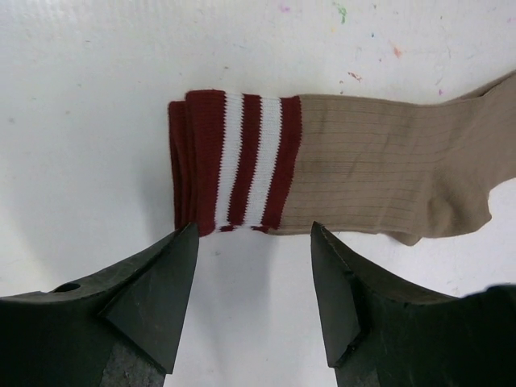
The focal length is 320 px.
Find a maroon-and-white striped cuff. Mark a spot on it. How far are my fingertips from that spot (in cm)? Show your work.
Where the fingertips would meet: at (253, 231), depth: about 14.9 cm
Maroon-and-white striped cuff: at (246, 135), depth: about 15.6 cm
Forward = object depth - fingertip depth = 15.6 - 14.9 = 0.7 cm
Right of the fingertips: about -0.4 cm
Down from the fingertips: about -4.6 cm
Distance = sqrt(forward^2 + right^2 + down^2) = sqrt(0.7^2 + (-0.4)^2 + (-4.6)^2) = 4.7 cm
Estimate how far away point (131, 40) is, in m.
0.132
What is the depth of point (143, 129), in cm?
14.7
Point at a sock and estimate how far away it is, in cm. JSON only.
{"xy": [409, 172], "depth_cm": 20.2}
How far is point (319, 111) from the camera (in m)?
0.165
